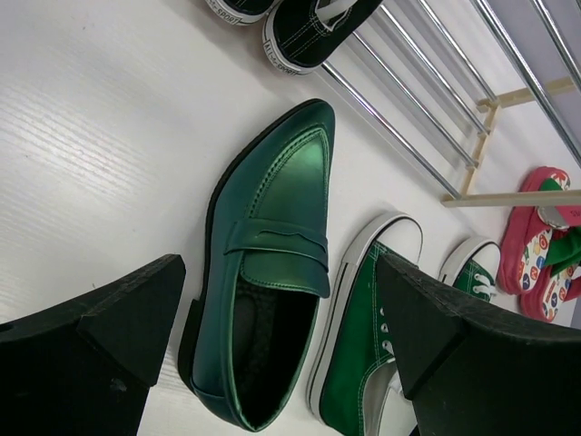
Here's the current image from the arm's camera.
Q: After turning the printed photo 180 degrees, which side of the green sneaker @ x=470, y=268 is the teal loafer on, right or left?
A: right
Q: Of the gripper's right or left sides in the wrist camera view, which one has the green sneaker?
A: right
